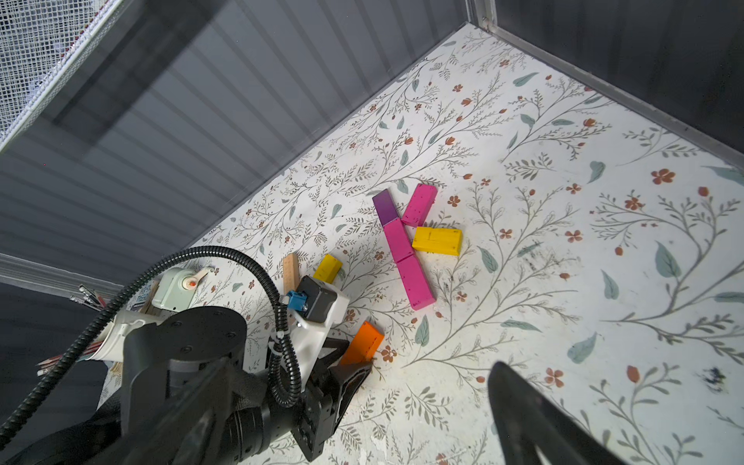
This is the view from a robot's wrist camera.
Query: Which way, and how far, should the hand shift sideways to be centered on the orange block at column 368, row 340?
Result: 0.008 m right.
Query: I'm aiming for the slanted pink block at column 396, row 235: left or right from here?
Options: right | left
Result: right
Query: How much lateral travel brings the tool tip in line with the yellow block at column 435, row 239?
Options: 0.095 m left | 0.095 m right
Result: 0.095 m right
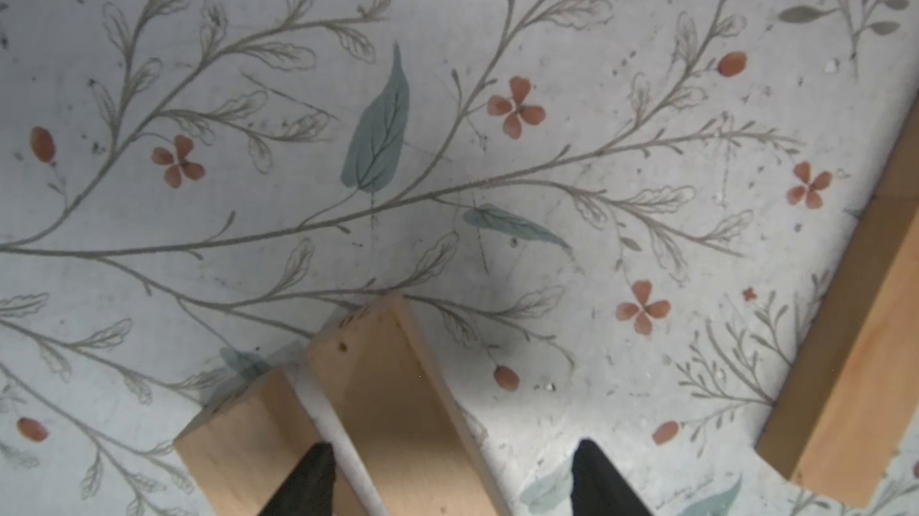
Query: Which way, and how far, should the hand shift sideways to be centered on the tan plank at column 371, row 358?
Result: 0.019 m left.
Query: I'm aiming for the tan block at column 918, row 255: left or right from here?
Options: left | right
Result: right
